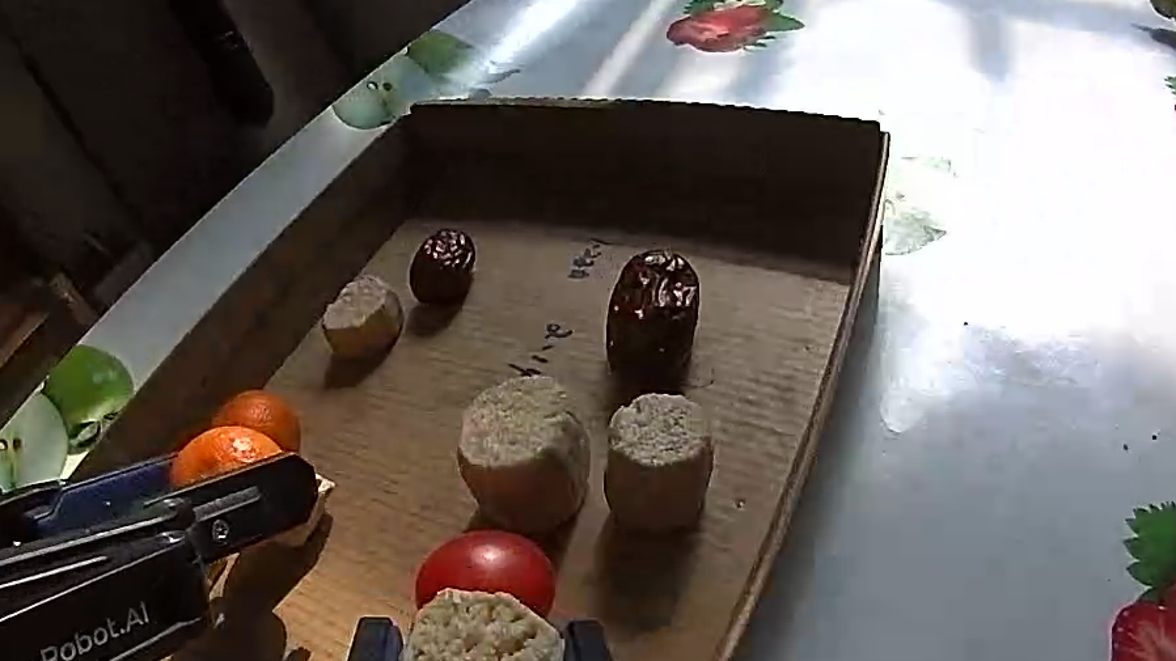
width of the beige chunk at (521, 435) (millimeters) = 31
real distance the beige chunk at (521, 435) to the red tomato at (515, 566) (millimeters) = 33
